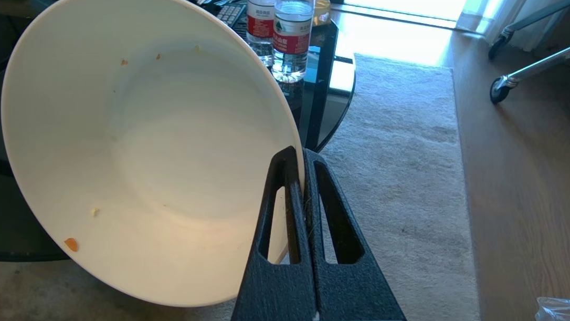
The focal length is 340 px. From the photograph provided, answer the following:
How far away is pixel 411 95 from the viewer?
54.86 inches

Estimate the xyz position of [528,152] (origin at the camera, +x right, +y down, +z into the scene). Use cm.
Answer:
(85.6, -2.9, 121.5)

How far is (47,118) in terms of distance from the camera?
0.140 meters

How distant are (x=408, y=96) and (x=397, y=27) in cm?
61.3

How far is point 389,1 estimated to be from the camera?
1.917 meters

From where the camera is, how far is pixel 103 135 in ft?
0.530

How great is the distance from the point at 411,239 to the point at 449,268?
0.113 m

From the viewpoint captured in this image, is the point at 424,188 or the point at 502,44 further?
the point at 502,44

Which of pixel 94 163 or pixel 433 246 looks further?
pixel 433 246

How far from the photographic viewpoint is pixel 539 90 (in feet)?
4.855

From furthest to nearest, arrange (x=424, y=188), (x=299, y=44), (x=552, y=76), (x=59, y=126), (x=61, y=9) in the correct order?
(x=552, y=76)
(x=424, y=188)
(x=299, y=44)
(x=59, y=126)
(x=61, y=9)

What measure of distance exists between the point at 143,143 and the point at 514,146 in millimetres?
1380

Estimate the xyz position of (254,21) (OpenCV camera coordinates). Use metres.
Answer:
(-0.057, -0.251, 0.615)

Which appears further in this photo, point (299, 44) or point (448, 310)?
point (448, 310)

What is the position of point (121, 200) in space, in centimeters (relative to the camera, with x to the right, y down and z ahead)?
(-8.2, 2.0, 16.4)

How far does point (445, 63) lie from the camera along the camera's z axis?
5.189 feet

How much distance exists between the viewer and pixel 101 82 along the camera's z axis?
0.491ft

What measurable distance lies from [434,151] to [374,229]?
1.369 ft

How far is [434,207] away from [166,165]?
3.235ft

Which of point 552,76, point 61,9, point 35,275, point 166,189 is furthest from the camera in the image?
point 552,76

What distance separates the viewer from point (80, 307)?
0.746 metres

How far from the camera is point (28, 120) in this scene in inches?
5.28

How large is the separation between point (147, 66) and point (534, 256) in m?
1.109
